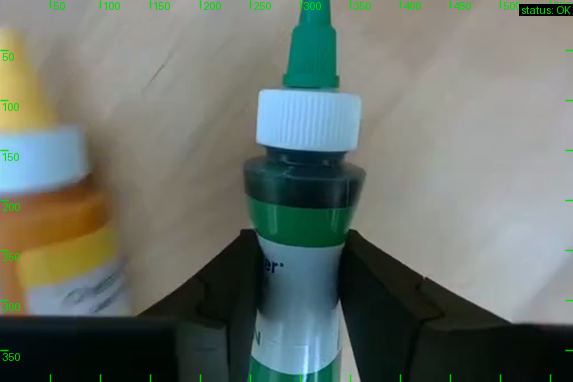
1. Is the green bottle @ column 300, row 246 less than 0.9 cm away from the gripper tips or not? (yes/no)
No
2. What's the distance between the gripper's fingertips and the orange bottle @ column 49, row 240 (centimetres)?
Around 6.6 cm
